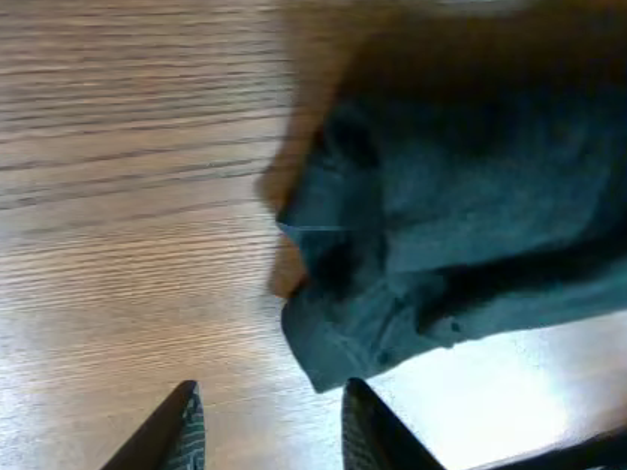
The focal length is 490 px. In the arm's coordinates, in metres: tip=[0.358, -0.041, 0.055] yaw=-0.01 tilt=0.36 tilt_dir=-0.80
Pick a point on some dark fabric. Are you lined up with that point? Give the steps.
Dark fabric: at (536, 208)
Where the gripper would land: (217, 207)
Offset right in the image ≈ 0.080 m
Offset up in the image ≈ 0.010 m
Image right, in the arm's axes = (cos(yaw), sin(yaw)) = (cos(-0.01), sin(-0.01)) = (1.000, -0.010)
Image up, in the arm's axes = (-sin(yaw), cos(yaw)) = (0.010, 1.000)
Move = offset right × image right + offset up × image up = 0.080 × (1.000, -0.010) + 0.010 × (0.010, 1.000) = (0.080, 0.009) m
New position = tip + move = (0.358, -0.041) + (0.080, 0.009) = (0.438, -0.032) m
Distance to move = √(0.080² + 0.009²) = 0.081 m
Lined up (within 0.02 m)? 0.081 ≥ 0.02, so no
